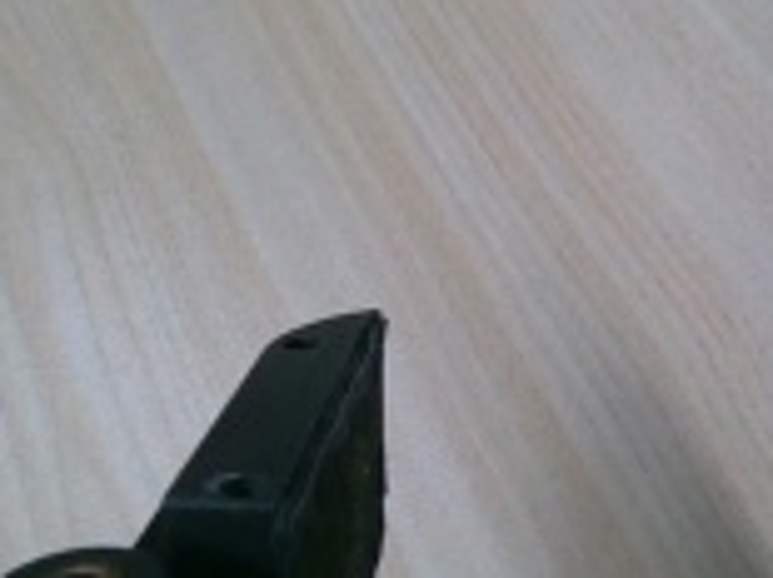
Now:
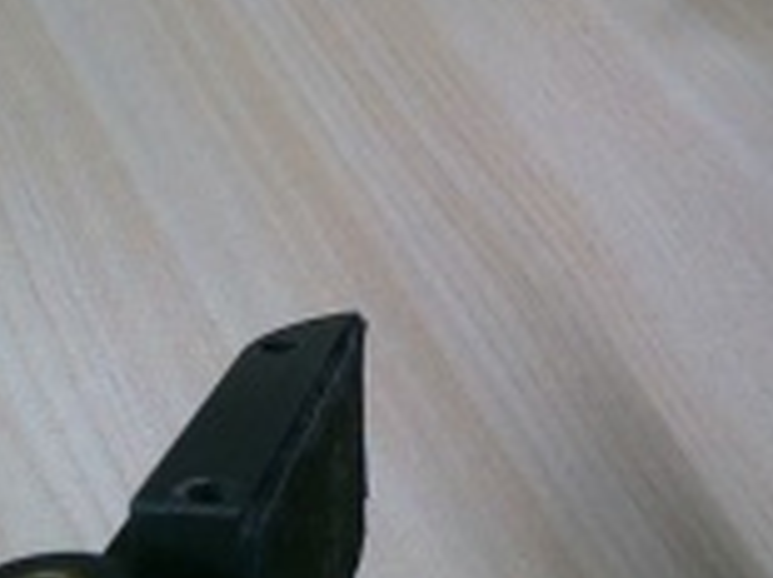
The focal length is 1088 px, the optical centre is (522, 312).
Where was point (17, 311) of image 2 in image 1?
[112, 348]
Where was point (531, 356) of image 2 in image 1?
[656, 433]
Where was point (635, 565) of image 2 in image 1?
out of view
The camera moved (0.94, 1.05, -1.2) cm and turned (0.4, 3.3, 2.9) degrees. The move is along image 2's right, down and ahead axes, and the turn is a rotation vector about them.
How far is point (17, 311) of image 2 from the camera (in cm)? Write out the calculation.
Same point in image 1: (112, 348)
Lens distortion: small
With the camera's turn undone = (112, 348) rotated by (-0.4, -3.3, -2.9) degrees = (41, 379)
Parallax in y = 379 - 311 = 68 px
Pixels from centre = 379 - 312 = 67 px
Depth = (focal length * move down - pixels from centre * move ahead) / parallax = (1088 * 1.05 - 67 * (-1.2)) / 68 = (1142.4 - (-80.4)) / 68 = 1222.8 / 68 = 18.0 cm
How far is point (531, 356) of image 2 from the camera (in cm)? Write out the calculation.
Same point in image 1: (656, 433)
Lens distortion: small
With the camera's turn undone = (656, 433) rotated by (-0.4, -3.3, -2.9) degrees = (599, 435)
Parallax in y = 435 - 356 = 79 px
Pixels from centre = 435 - 312 = 123 px
Depth = (focal length * move down - pixels from centre * move ahead) / parallax = (1088 * 1.05 - 123 * (-1.2)) / 79 = (1142.4 - (-147.6)) / 79 = 1290 / 79 = 16.3 cm
